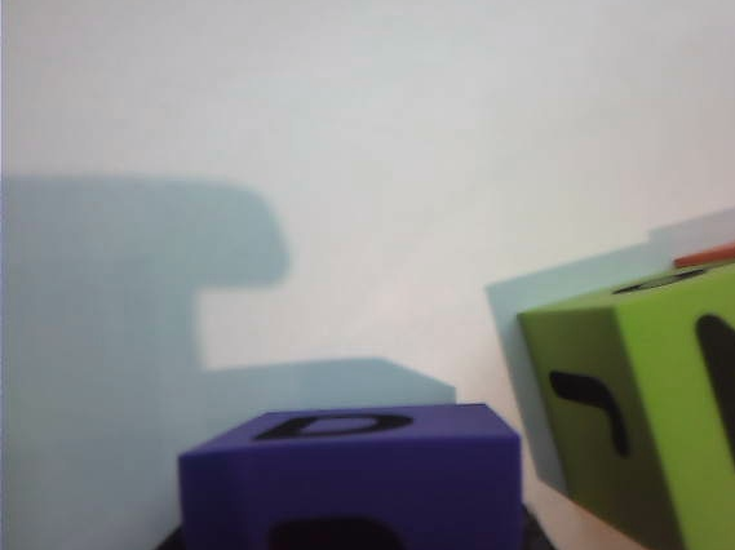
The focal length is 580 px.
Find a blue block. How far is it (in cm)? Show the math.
Pixel: (389, 493)
Opposite edges: (181, 493), (519, 493)
Size in pixels = 519 - 181 = 338 px
Actual size ≈ 4.4 cm
Distance = focal length * actual size / size in pixels = 580 * 4.4 / 338 = 7.6 cm
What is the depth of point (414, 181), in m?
0.155
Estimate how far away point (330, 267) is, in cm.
14.8
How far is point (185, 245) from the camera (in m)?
0.141
